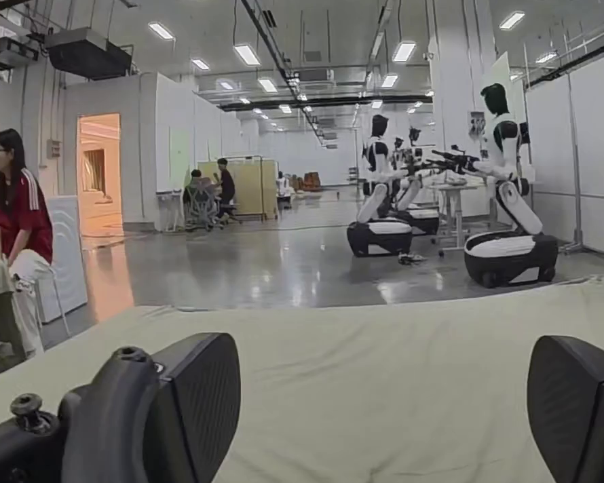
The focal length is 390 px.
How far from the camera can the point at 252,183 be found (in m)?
8.30

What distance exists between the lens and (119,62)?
6.45m

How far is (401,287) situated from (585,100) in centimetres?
240.9

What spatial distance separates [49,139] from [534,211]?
8495 mm

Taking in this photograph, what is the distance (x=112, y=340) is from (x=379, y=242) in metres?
3.33

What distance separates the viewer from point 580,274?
248.7cm

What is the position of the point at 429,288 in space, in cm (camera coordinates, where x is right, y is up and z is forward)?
(97.3, -38.9, 289.5)

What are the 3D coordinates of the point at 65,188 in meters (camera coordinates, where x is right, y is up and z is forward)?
(-5.004, 0.863, 7.216)

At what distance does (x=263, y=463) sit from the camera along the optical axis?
0.54 m

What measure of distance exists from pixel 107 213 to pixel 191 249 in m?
3.14

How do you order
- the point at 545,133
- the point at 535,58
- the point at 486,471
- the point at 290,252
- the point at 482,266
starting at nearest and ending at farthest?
the point at 486,471 → the point at 482,266 → the point at 545,133 → the point at 290,252 → the point at 535,58

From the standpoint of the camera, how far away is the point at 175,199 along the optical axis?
751.4cm

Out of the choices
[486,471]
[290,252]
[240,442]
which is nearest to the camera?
[486,471]

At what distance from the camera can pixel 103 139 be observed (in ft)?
24.08

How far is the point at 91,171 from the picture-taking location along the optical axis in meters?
7.51

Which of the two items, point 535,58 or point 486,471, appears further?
point 535,58

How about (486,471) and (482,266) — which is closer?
(486,471)

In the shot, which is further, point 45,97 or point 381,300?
point 45,97

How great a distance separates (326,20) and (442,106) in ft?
13.74

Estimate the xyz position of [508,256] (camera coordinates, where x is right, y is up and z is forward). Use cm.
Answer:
(145.3, -14.8, 248.4)

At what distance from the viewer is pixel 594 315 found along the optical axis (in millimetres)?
837

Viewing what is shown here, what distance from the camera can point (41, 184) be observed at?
21.460 feet

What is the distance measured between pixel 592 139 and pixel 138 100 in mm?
7505
